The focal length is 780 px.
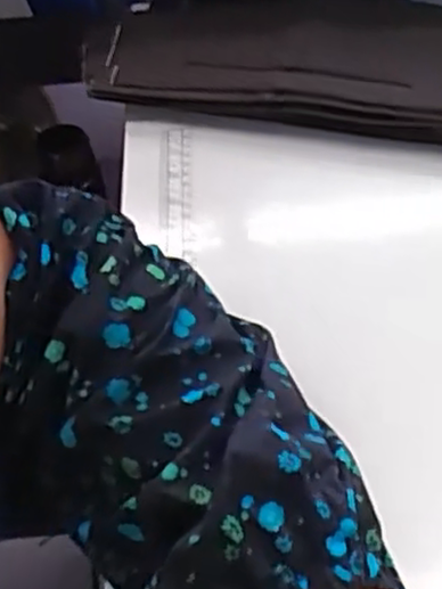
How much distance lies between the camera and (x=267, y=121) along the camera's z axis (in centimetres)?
52.9

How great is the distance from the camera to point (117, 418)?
31.0 centimetres

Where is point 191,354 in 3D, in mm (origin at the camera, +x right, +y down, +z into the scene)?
(-11, 24, 323)

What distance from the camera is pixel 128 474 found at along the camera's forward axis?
1.032 feet

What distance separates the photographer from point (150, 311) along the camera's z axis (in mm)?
332

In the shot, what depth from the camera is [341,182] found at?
537 mm

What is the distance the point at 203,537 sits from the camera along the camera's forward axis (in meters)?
0.263

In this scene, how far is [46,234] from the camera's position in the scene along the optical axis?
1.114 ft

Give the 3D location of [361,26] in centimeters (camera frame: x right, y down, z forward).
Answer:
(10.8, -20.6, 58.6)

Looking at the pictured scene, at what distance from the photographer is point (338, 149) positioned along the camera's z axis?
0.525m

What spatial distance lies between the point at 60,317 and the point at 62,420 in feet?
0.136

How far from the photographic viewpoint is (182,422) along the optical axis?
1.016ft

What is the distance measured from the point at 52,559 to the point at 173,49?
1.148ft

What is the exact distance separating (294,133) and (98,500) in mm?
291

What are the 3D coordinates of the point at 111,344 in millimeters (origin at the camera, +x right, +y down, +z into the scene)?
(-43, 20, 327)
